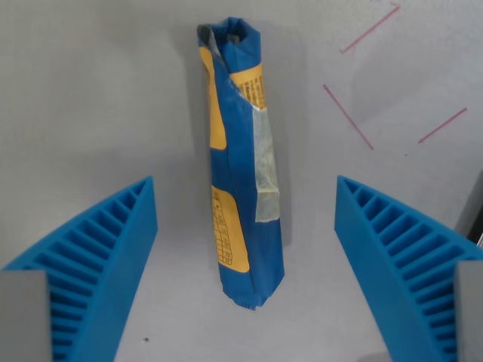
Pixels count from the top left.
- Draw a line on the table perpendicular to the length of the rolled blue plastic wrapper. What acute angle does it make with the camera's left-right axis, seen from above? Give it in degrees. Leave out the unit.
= 5
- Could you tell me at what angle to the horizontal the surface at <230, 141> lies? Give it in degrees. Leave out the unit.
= 32
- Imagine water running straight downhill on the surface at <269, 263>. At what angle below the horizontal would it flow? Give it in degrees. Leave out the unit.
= 28
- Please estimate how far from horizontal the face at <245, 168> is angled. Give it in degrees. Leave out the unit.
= 11
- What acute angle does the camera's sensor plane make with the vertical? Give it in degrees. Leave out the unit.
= 67
